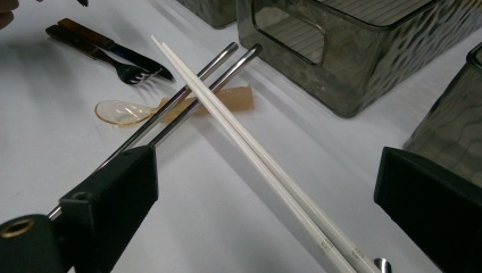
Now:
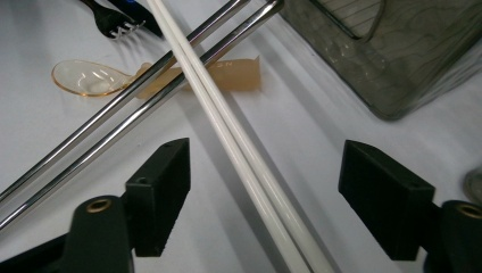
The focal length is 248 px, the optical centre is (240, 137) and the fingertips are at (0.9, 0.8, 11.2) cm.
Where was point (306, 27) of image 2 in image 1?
[280, 64]
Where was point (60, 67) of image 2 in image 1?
[101, 105]
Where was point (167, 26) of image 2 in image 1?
[181, 69]
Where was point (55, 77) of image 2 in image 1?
[97, 113]
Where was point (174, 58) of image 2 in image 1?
[188, 90]
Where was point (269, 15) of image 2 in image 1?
[251, 58]
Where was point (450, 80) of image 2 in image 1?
[377, 85]
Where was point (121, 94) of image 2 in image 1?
[149, 121]
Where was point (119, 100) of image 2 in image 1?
[149, 125]
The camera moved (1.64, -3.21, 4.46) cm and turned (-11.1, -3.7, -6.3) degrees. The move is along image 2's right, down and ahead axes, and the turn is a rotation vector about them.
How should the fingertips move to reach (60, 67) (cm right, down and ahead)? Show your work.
In image 1: (101, 105)
Lens distortion: small
Without the rotation = (101, 105) rotated by (11.1, 3.7, 6.3) degrees = (122, 42)
Parallax in x = 122 - 60 = 62 px
Pixels from centre = 122 - 240 = -118 px
Depth = (focal length * move right - pixels from centre * move ahead) / parallax = (248 * 1.64 - (-118) * 4.46) / 62 = (406.72 - (-526.28)) / 62 = 933 / 62 = 15.0 cm
Right of the camera = (x - centre x) * depth / focal length = (60 - 240) * 15.0 / 248 = -10.9 cm
Down from the camera = (y - centre y) * depth / focal length = (67 - 137) * 15.0 / 248 = -4.2 cm
From the fingertips = (right, down, depth) - fingertips = (-10.9, -4.2, 15.0) - (0.9, 0.8, 11.2) = (-11.8, -5.0, 3.8) cm
Between the fingers? no
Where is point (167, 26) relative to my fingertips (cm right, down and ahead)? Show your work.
In image 1: (181, 69)
Lens distortion: small
Without the rotation = (181, 69) rotated by (11.1, 3.7, 6.3) degrees = (205, 9)
Parallax in x = 205 - 167 = 38 px
Pixels from centre = 205 - 240 = -35 px
Depth = (focal length * move right - pixels from centre * move ahead) / parallax = (248 * 1.64 - (-35) * 4.46) / 38 = (406.72 - (-156.1)) / 38 = 562.82 / 38 = 14.8 cm
Right of the camera = (x - centre x) * depth / focal length = (167 - 240) * 14.8 / 248 = -4.4 cm
Down from the camera = (y - centre y) * depth / focal length = (26 - 137) * 14.8 / 248 = -6.6 cm
From the fingertips = (right, down, depth) - fingertips = (-4.4, -6.6, 14.8) - (0.9, 0.8, 11.2) = (-5.3, -7.4, 3.6) cm
Between the fingers? no
